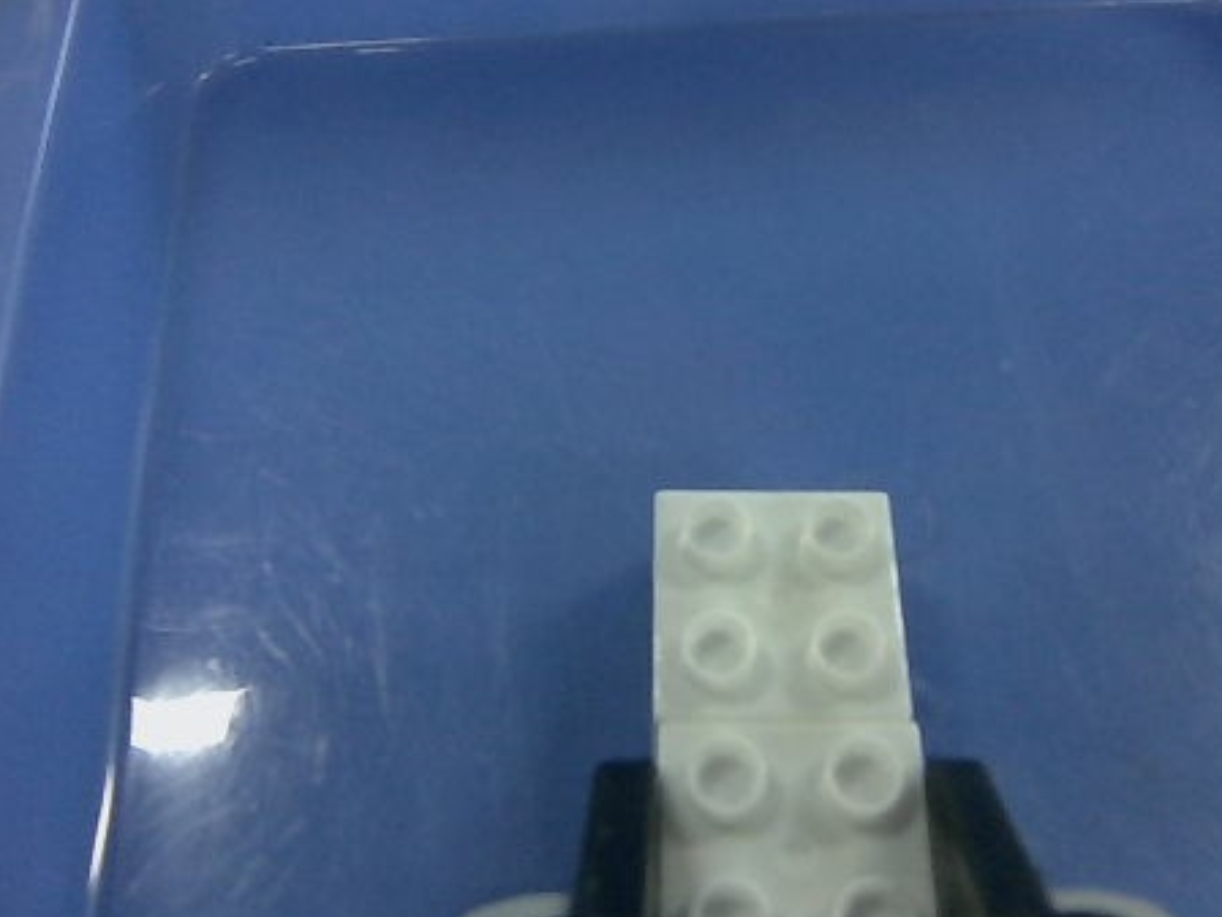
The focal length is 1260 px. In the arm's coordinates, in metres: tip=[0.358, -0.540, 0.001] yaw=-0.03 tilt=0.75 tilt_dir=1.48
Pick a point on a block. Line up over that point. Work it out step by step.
Block: pixel (779, 616)
Spot straight below the gripper: (792, 850)
Error right in the image ≈ -0.003 m
Error up in the image ≈ 0.023 m
Image right, in the arm's axes = (cos(yaw), sin(yaw)) = (cos(-0.03), sin(-0.03)) = (1.000, -0.030)
Image up, in the arm's axes = (-sin(yaw), cos(yaw)) = (0.030, 1.000)
Move = error right * image right + error up * image up = -0.003 * (1.000, -0.030) + 0.023 * (0.030, 1.000) = (-0.002, 0.023) m
New position = tip + move = (0.358, -0.540) + (-0.002, 0.023) = (0.356, -0.517) m
Length of the move = sqrt((-0.002)^2 + 0.023^2) = 0.023 m
Already lined up (within 0.02 m)? 0.023 >= 0.02, so no
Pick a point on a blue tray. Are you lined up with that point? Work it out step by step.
Blue tray: pixel (1076, 183)
Spot straight below the gripper: (792, 850)
Error right in the image ≈ 0.059 m
Error up in the image ≈ 0.122 m
Image right, in the arm's axes = (cos(yaw), sin(yaw)) = (cos(-0.03), sin(-0.03)) = (1.000, -0.030)
Image up, in the arm's axes = (-sin(yaw), cos(yaw)) = (0.030, 1.000)
Move = error right * image right + error up * image up = 0.059 * (1.000, -0.030) + 0.122 * (0.030, 1.000) = (0.063, 0.120) m
New position = tip + move = (0.358, -0.540) + (0.063, 0.120) = (0.421, -0.420) m
Length of the move = sqrt(0.063^2 + 0.120^2) = 0.136 m
Lined up (within 0.02 m)? 0.136 >= 0.02, so no
